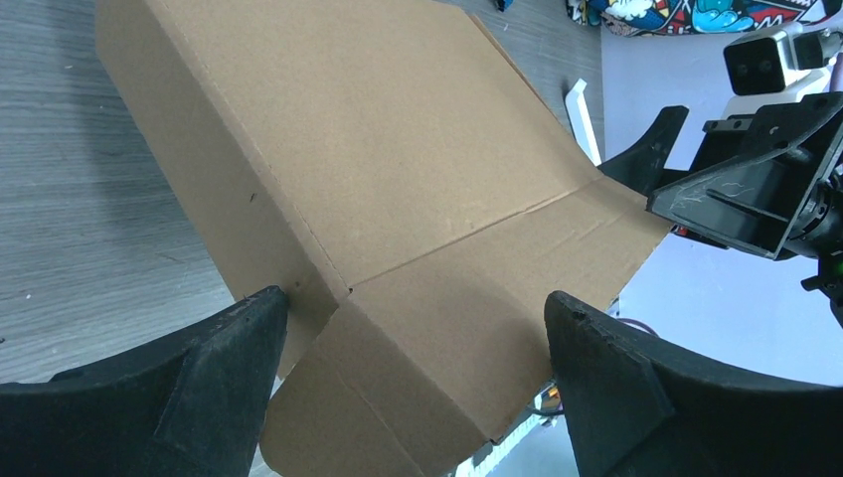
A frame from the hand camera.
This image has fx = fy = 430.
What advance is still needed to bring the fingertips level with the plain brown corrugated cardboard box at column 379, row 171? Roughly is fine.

It's 2 in.

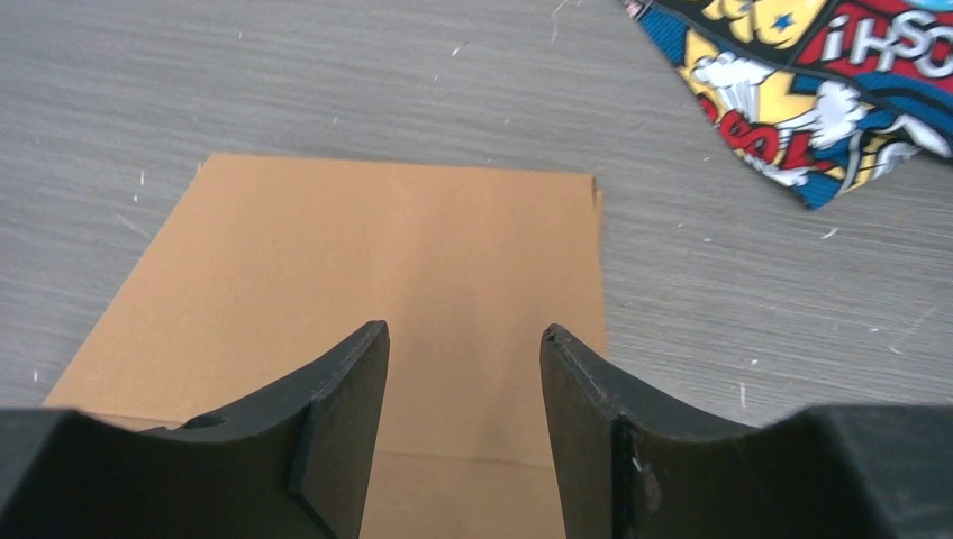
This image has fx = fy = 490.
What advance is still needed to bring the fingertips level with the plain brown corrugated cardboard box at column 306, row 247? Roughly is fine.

It's 4 in.

